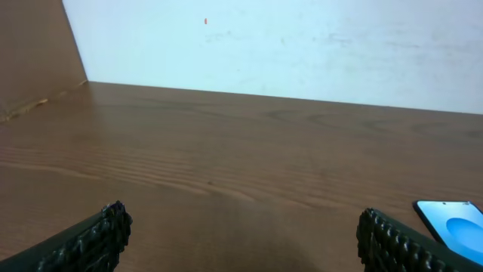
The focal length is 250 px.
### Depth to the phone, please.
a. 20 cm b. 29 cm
b.

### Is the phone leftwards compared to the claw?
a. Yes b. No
b.

